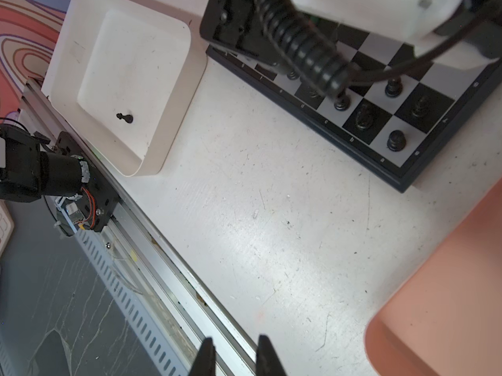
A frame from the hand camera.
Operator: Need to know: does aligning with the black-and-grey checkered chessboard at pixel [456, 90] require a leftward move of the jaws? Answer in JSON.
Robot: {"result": false}
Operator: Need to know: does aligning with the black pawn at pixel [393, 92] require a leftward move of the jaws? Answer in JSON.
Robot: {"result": false}
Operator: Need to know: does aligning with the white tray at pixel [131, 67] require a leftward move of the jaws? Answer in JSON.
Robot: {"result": true}
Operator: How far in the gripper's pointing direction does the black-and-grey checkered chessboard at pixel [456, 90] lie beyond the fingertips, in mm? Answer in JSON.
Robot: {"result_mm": 140}
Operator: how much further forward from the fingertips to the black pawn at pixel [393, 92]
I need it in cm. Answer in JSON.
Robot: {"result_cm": 15.8}
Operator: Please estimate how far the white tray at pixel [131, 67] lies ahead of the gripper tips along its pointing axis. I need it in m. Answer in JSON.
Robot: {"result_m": 0.387}
